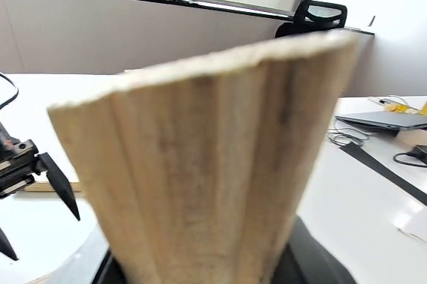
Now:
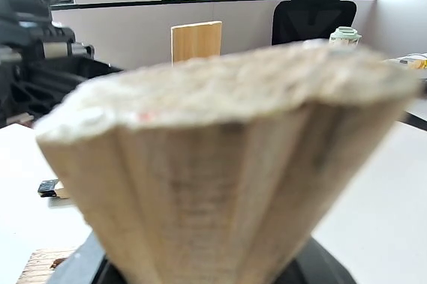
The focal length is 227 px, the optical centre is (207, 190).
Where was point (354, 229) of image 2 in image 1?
hidden
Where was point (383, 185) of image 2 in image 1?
[325, 219]
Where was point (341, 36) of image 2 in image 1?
hidden
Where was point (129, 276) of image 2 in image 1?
on the gripper
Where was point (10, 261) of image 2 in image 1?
out of view
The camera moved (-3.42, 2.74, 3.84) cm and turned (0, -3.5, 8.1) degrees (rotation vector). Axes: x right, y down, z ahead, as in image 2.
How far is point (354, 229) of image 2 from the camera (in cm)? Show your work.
Match in image 1: hidden, so can't triangulate
Depth ≈ 30.3 cm
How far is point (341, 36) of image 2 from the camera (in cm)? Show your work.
Match in image 1: hidden, so can't triangulate
Depth ≈ 72.0 cm
